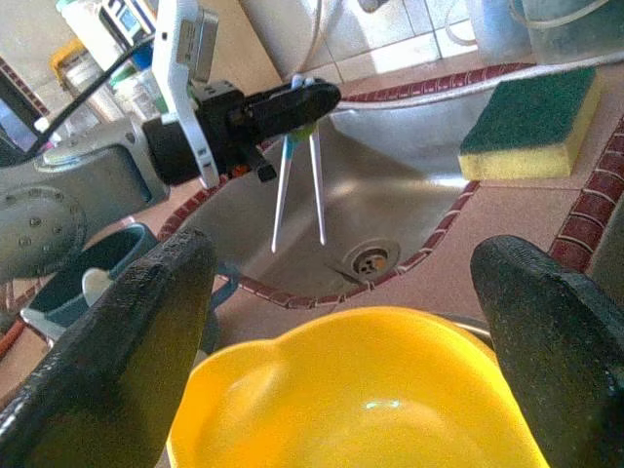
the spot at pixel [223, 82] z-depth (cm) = 25.8
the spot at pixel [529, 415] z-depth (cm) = 7.7
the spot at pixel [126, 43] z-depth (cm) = 68.3
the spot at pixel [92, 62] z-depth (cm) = 86.2
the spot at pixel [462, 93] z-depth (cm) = 41.2
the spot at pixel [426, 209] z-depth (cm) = 53.2
